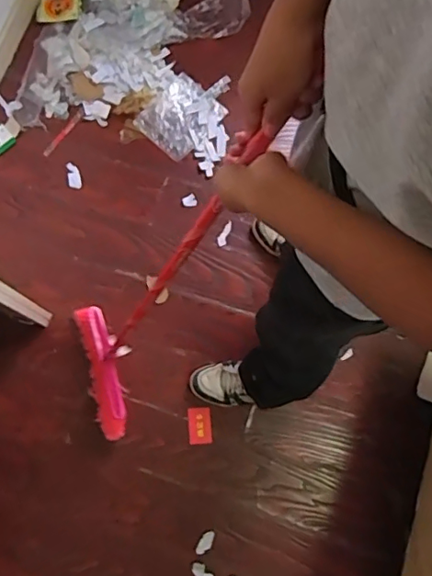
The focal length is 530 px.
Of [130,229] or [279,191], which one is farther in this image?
[130,229]

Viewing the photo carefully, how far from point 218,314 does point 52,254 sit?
460 mm

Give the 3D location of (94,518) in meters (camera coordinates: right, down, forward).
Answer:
(-0.293, 0.546, 1.249)

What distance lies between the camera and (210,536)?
4.153 ft

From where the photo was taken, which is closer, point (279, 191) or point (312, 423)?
point (279, 191)

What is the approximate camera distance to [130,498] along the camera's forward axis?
1256 millimetres

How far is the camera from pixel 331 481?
130.3 cm

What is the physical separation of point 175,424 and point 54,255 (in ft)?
1.749

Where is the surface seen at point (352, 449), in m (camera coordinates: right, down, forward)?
(0.327, 0.392, 1.311)

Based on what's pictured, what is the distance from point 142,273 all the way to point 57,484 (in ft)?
1.831

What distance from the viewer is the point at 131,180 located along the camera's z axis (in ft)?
4.659

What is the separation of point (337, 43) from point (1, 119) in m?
1.281

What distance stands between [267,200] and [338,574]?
1063 millimetres

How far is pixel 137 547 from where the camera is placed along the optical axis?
1.246m

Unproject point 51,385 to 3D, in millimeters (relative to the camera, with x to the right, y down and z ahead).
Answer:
(-416, 242, 1305)

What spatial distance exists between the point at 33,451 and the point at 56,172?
731mm

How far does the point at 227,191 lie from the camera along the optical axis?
0.490 meters

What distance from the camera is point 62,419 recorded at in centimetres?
128.9

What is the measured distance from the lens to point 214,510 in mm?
1282

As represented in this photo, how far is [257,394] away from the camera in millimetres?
1166
